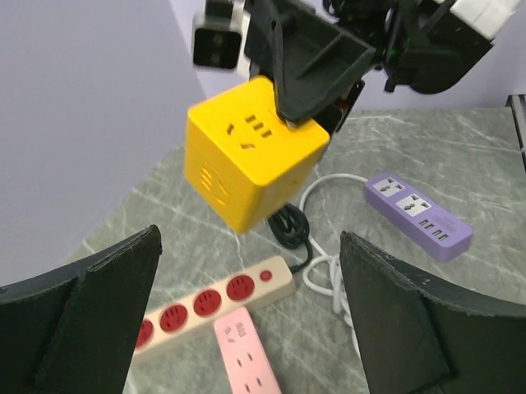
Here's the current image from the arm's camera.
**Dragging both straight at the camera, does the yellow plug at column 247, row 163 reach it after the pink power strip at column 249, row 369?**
no

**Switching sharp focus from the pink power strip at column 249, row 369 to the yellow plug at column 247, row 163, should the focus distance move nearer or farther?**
nearer

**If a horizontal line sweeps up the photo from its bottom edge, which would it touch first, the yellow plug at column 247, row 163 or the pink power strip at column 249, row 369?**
the pink power strip

